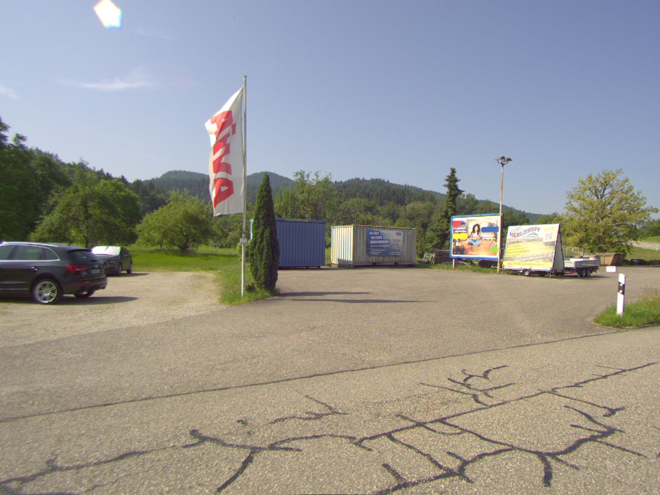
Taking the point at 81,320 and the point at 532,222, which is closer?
the point at 81,320

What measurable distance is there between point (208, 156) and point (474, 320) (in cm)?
795

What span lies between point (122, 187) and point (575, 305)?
268 feet

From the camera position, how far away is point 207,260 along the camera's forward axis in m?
33.5

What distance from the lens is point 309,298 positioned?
11281 mm

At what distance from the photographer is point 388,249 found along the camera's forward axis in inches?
1125

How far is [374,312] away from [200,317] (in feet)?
13.0

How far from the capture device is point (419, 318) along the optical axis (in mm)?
9081

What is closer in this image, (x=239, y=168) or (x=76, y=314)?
(x=76, y=314)

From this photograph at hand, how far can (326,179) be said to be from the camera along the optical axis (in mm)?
45349

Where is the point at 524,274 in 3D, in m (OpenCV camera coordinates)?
(10.28, 1.39, 21.35)

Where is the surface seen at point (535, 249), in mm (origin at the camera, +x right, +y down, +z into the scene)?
(11586, 109, 22798)

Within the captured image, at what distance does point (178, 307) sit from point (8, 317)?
338 cm

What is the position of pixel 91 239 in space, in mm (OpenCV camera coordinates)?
(-24843, -845, 42599)

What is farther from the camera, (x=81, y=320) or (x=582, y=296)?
(x=582, y=296)

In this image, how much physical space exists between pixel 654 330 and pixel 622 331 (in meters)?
1.04

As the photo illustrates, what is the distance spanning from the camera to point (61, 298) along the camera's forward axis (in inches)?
473

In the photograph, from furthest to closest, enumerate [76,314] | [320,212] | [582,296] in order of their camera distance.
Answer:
[320,212] → [582,296] → [76,314]

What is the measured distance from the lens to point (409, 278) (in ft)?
57.5

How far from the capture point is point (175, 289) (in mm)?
14584

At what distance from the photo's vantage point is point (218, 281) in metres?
17.7

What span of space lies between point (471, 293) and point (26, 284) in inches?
513

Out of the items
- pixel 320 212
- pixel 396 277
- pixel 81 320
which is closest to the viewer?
pixel 81 320
